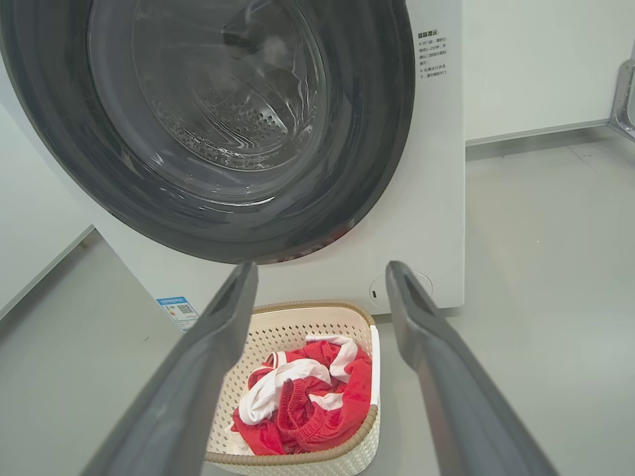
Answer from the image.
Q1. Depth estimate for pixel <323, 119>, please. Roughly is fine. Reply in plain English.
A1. The depth of pixel <323, 119> is 0.42 metres.

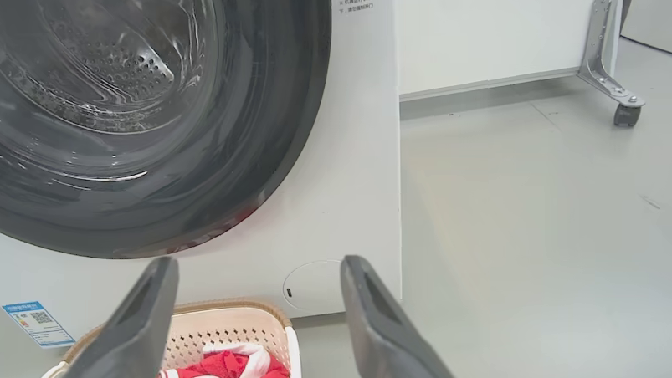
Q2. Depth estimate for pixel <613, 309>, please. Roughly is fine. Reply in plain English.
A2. The depth of pixel <613, 309> is 0.60 metres.

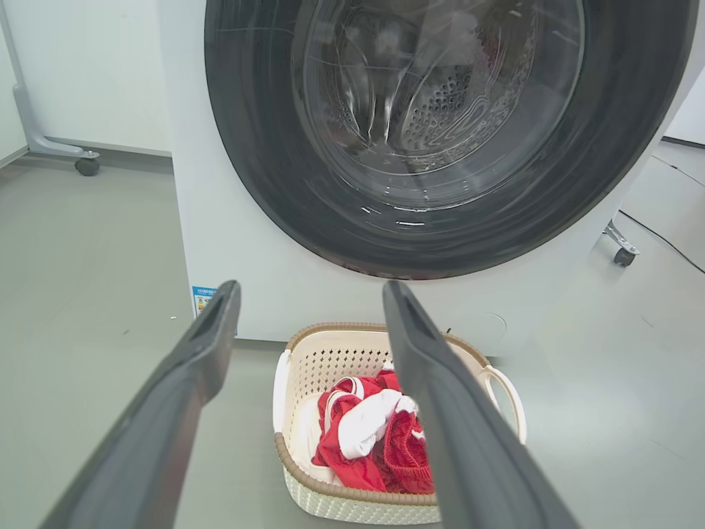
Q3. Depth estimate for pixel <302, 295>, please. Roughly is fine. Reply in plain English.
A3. The depth of pixel <302, 295> is 0.56 metres.

